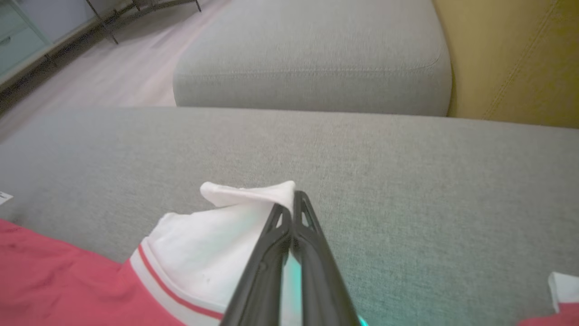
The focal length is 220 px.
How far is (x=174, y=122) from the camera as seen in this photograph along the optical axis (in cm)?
28.1

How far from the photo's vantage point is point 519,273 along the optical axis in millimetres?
122

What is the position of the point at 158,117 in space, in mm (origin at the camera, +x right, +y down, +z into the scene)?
(-176, -85, 296)

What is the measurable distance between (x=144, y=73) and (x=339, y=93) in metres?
1.389

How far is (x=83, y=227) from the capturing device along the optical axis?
19.4 centimetres

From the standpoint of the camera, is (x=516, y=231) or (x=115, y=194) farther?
(x=115, y=194)

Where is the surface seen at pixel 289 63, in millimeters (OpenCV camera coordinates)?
(-1, -207, 390)

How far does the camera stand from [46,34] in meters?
1.498

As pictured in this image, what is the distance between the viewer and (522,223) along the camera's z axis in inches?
5.50

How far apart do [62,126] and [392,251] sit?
19.03 inches

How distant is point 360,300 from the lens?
12.7 centimetres

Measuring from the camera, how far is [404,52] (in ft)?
1.172

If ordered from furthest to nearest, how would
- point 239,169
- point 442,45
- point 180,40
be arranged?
point 180,40 → point 442,45 → point 239,169

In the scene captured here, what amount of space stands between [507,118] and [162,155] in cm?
46.4

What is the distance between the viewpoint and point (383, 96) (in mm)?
369

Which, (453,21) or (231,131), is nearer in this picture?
(231,131)

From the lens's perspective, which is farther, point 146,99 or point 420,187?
point 146,99

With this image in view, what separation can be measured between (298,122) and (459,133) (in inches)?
5.98

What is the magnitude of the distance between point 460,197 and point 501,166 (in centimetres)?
5.1

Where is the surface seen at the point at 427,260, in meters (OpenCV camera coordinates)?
(0.084, 0.049, 0.135)

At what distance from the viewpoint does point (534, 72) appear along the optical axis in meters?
0.259

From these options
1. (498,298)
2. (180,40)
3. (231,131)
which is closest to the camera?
(498,298)

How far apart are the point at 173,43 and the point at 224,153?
1716 mm
